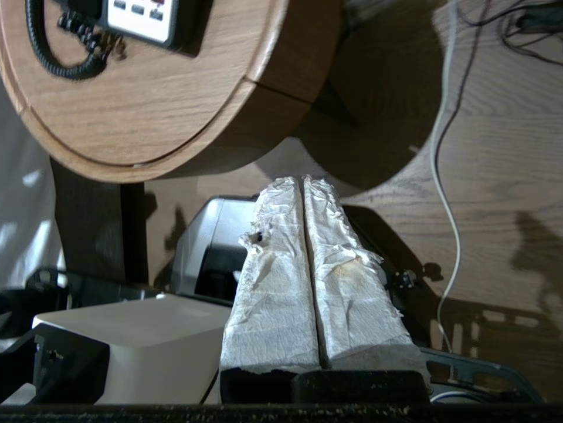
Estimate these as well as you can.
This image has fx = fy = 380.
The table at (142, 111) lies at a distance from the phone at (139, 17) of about 9 cm.
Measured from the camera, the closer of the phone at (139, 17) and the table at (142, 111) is the phone.
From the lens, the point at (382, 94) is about 86 cm away.
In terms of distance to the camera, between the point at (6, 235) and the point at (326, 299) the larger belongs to the point at (6, 235).
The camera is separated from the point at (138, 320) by 41 cm.
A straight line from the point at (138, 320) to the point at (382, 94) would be 71 cm long.
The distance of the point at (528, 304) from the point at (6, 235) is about 109 cm.
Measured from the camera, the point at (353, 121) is 89 cm away.
